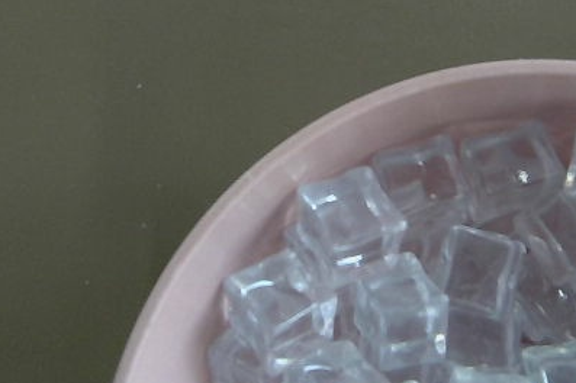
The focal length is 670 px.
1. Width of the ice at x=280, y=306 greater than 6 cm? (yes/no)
No.
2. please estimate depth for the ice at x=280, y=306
17.8 cm.
